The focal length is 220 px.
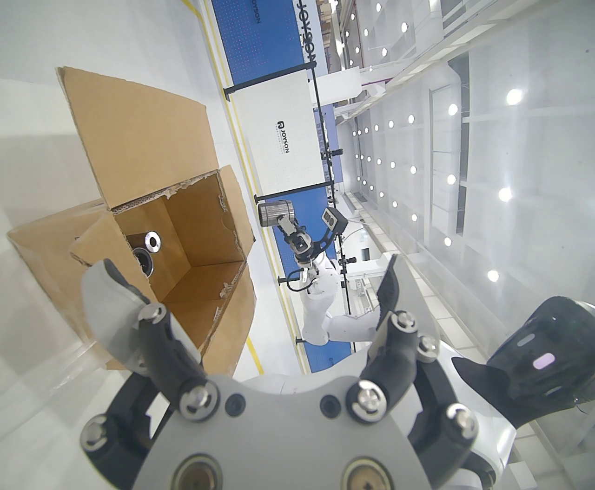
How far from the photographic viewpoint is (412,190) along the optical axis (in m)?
6.61

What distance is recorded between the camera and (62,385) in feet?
0.88

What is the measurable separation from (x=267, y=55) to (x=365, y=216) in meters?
6.25

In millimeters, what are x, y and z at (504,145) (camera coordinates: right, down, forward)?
(4138, -1943, 3880)

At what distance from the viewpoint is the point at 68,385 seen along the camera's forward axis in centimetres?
27.4

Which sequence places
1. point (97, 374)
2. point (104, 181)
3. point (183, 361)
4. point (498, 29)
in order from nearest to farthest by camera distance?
point (183, 361), point (104, 181), point (97, 374), point (498, 29)

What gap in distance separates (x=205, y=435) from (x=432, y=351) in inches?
3.06

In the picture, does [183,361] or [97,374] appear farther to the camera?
[97,374]

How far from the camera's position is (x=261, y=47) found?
247.3cm

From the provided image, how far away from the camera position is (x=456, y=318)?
5553 millimetres

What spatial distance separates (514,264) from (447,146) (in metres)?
2.99

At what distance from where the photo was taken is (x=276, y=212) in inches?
18.62

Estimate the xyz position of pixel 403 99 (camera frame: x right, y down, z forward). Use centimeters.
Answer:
(343.0, -433.8, 619.6)

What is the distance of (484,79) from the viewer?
3.92 meters

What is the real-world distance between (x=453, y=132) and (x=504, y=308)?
159.19 inches

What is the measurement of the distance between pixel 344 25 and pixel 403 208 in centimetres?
575.6

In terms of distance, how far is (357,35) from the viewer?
20.110 ft

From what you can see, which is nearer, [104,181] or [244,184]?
[104,181]

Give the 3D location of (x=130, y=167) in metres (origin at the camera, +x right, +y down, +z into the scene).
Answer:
(-0.155, -0.083, 0.218)

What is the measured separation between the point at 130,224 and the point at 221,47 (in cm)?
320.7

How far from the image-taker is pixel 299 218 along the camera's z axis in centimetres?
336.1

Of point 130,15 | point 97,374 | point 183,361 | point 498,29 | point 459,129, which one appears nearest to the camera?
point 183,361

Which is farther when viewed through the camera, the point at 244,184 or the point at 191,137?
the point at 244,184
